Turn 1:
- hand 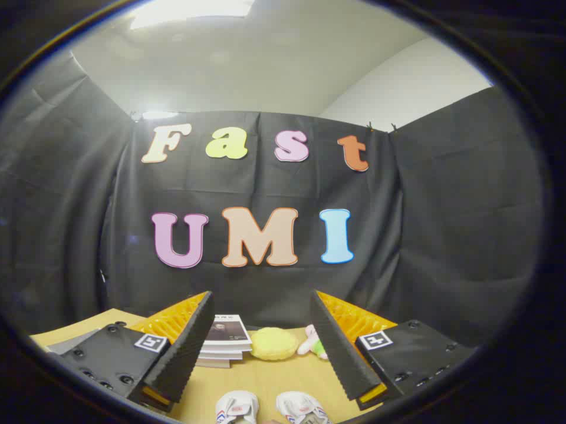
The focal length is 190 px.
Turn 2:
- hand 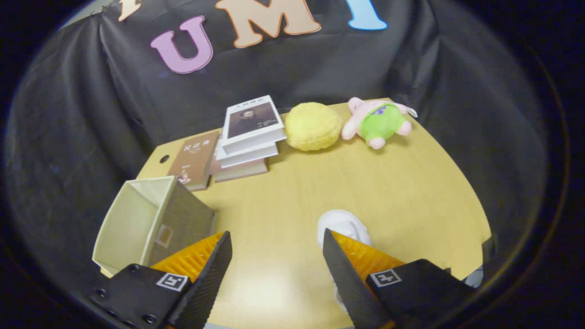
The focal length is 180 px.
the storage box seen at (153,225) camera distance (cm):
21
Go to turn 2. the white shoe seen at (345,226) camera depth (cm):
28
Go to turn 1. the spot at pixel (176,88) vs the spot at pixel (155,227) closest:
spot at pixel (155,227)
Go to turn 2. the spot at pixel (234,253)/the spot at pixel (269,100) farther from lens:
spot at pixel (269,100)
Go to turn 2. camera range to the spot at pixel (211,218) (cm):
40
